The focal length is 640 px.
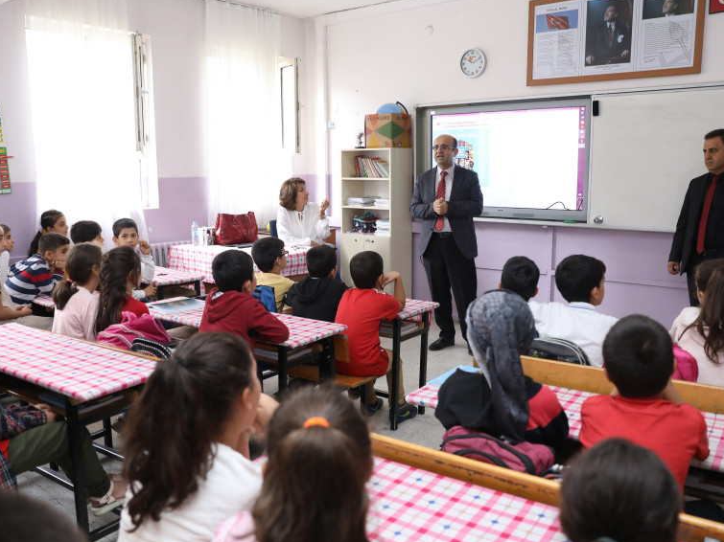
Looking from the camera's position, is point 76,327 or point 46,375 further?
point 76,327

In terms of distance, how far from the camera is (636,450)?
968 millimetres

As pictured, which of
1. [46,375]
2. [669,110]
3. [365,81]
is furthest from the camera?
[365,81]

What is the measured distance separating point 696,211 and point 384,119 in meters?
2.90

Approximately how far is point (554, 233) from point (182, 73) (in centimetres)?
372

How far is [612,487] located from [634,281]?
4.67 m

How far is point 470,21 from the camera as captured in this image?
19.2ft

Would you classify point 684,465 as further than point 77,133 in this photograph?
No

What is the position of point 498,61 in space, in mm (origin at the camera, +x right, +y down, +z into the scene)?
(1209, -1863, 5703)

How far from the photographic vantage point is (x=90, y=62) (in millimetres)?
5277

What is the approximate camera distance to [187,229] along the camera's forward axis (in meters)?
6.26

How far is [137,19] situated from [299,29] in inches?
77.5

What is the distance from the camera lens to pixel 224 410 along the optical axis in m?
1.27

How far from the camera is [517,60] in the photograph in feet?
18.4

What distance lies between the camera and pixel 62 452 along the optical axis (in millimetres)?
2295

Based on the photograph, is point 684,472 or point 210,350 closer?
point 210,350

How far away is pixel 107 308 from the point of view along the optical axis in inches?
119

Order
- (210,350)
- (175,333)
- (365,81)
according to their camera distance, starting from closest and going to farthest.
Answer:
(210,350) < (175,333) < (365,81)

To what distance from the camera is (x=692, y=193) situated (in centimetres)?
450

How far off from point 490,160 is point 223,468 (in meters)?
5.11

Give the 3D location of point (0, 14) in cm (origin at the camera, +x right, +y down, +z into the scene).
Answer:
(-273, -194, 478)

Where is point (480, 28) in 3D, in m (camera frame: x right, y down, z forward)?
(1.07, -2.19, 5.79)

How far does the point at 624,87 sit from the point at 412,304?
2714mm
